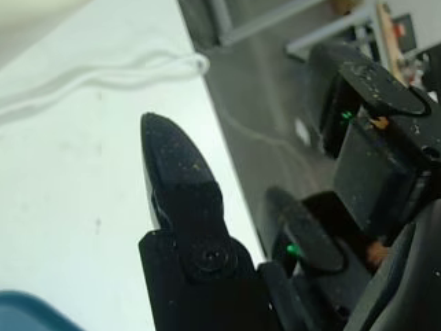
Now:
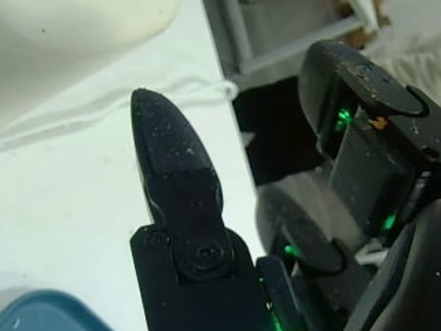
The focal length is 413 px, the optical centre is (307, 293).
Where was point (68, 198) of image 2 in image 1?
[24, 190]
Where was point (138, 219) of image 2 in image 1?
[105, 207]
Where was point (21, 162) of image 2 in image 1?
out of view
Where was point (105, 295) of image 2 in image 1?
[72, 292]
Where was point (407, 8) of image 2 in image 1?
out of view
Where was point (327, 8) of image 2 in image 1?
out of view
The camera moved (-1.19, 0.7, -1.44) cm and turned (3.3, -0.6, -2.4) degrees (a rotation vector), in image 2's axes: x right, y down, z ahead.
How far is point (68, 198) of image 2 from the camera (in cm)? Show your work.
Same point in image 1: (24, 190)
Lens distortion: small
With the camera's turn undone = (24, 190) rotated by (-3.3, 0.6, 2.4) degrees = (38, 204)
Disparity in x = 38 - 68 = -30 px
Pixels from centre = 38 - 307 = -269 px
Depth = (focal length * move right - pixels from centre * move ahead) / disparity = (413 * (-1.19) - (-269) * (-1.44)) / (-30) = (-491.47 - 387.36) / (-30) = -878.83 / (-30) = 29.3 cm
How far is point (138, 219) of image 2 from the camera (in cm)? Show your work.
Same point in image 1: (105, 207)
Lens distortion: small
With the camera's turn undone = (105, 207) rotated by (-3.3, 0.6, 2.4) degrees = (116, 224)
Disparity in x = 116 - 138 = -22 px
Pixels from centre = 116 - 307 = -191 px
Depth = (focal length * move right - pixels from centre * move ahead) / disparity = (413 * (-1.19) - (-191) * (-1.44)) / (-22) = (-491.47 - 275.04) / (-22) = -766.51 / (-22) = 34.8 cm
